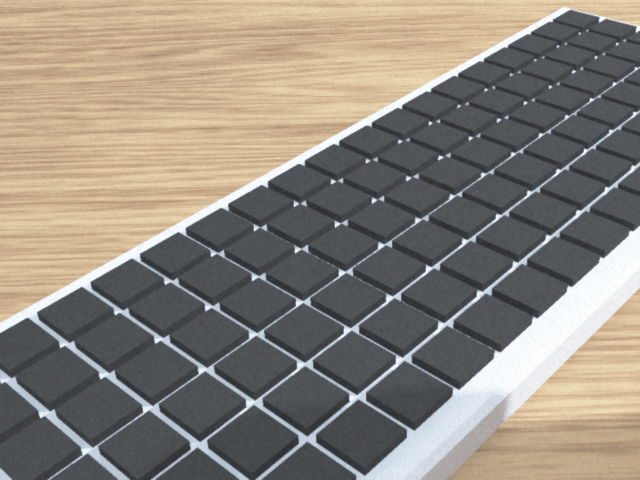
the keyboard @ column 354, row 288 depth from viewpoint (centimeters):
27
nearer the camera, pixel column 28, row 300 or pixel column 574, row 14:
pixel column 28, row 300
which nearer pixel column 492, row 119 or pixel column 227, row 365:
pixel column 227, row 365
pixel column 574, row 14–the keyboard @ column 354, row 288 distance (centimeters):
24
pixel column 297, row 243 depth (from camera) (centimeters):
29
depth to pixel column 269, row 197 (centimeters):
31
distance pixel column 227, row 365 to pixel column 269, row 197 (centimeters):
8
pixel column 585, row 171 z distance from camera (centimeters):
32
